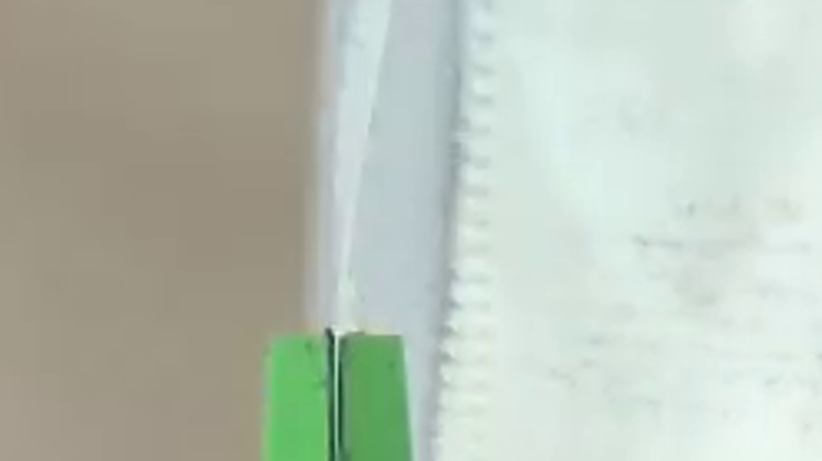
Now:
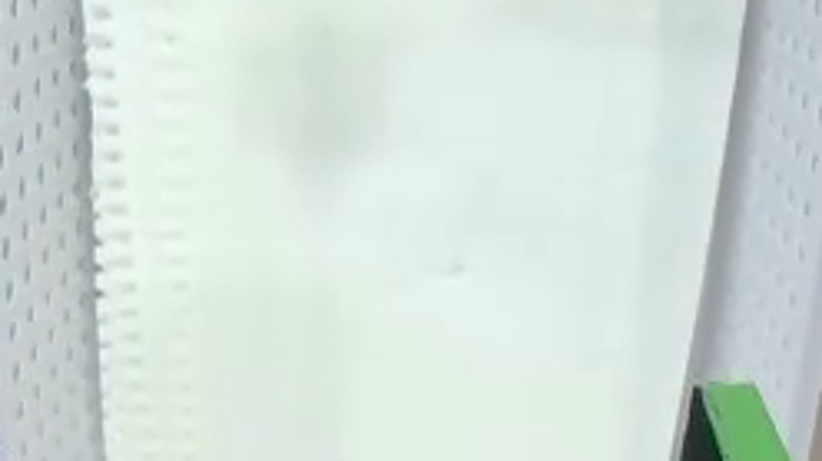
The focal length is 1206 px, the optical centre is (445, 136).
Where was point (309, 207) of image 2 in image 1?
[689, 292]
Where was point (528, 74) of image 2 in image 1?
out of view
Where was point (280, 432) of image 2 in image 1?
out of view
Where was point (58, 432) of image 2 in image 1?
out of view
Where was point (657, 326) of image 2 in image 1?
out of view
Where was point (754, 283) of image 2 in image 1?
out of view
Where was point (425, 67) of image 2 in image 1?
out of view
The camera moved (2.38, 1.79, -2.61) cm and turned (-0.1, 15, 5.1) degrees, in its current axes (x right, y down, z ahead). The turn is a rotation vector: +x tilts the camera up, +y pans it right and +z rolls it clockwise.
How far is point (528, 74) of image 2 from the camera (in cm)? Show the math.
In image 1: out of view, so can't triangulate
Depth by eye ~ 33.2 cm
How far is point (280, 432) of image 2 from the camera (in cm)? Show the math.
In image 1: out of view, so can't triangulate
Depth by eye ~ 36.7 cm
